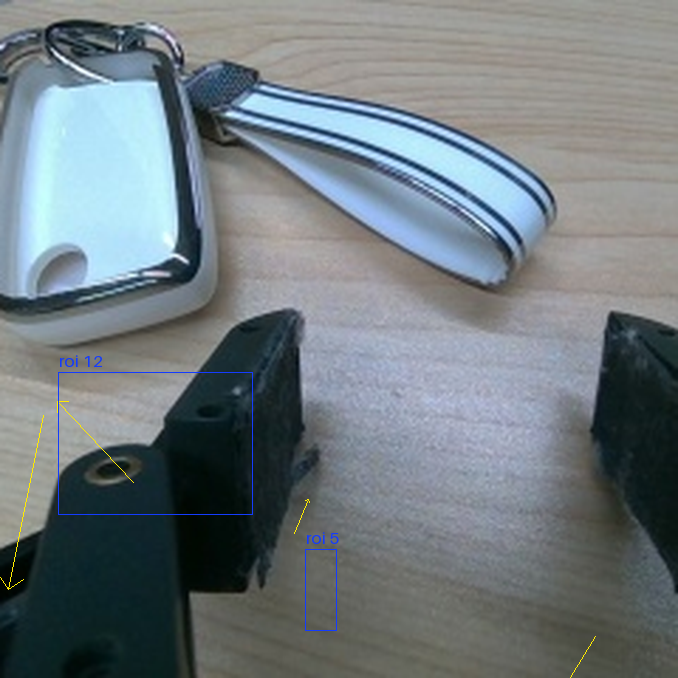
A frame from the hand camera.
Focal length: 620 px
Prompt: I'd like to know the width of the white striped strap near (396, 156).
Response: 2.4cm.

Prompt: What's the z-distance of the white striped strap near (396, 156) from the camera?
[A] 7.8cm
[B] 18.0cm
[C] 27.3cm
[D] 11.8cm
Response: [D] 11.8cm

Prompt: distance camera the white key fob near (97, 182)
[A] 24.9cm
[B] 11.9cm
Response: [B] 11.9cm

